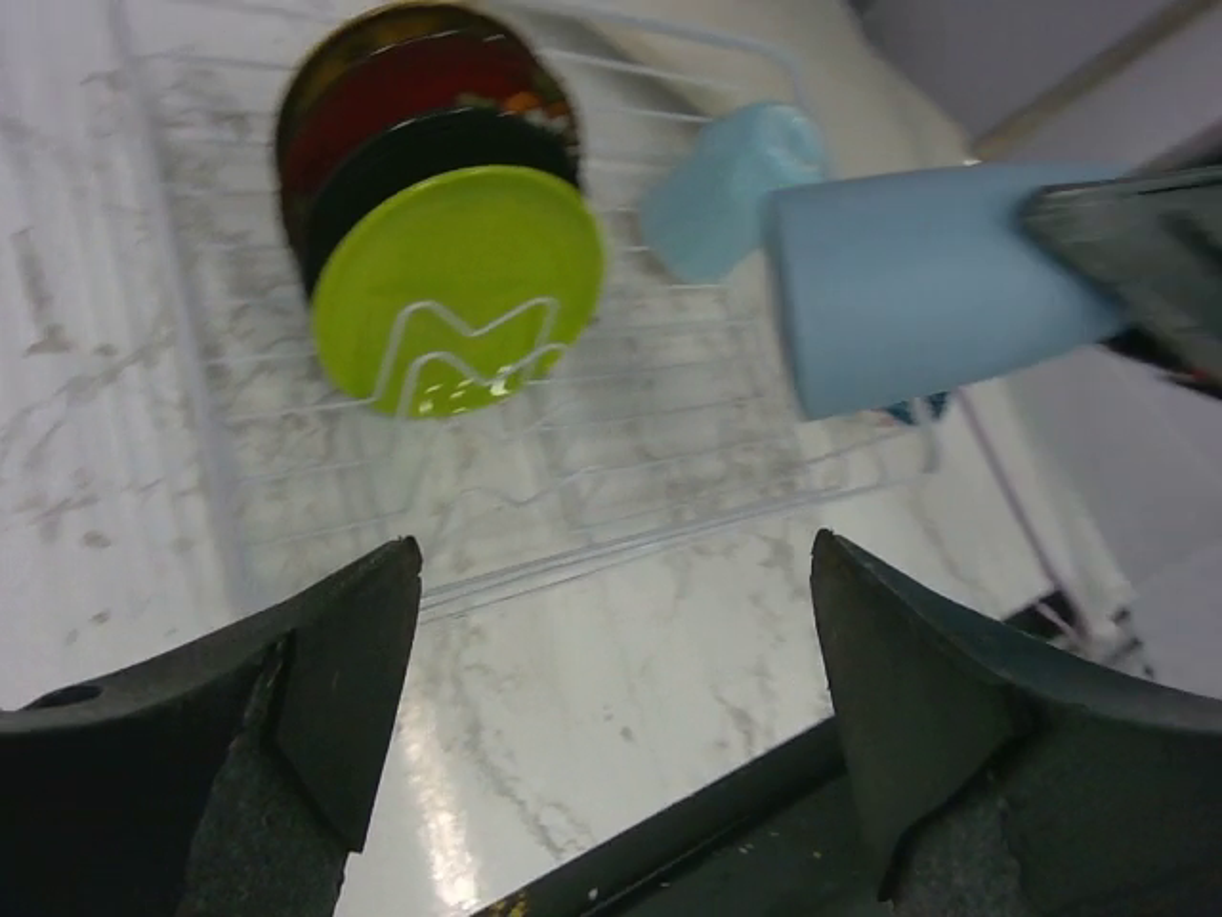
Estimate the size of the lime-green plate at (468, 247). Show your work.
Real span ≈ 14.5 cm
Opposite edges: (314, 327), (601, 255)
Span in the image = √((601 − 314)² + (327 − 255)²) = 296 px
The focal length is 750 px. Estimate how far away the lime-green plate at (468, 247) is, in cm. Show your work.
Depth = focal length × real span / span in the image = 750 × 14.5 / 296 = 36.7 cm
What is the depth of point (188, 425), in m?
0.356
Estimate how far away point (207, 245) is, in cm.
38.4
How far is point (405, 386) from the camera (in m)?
0.379
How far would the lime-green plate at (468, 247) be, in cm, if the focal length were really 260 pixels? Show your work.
Depth = focal length × real span / span in the image = 260 × 14.5 / 296 = 12.7 cm
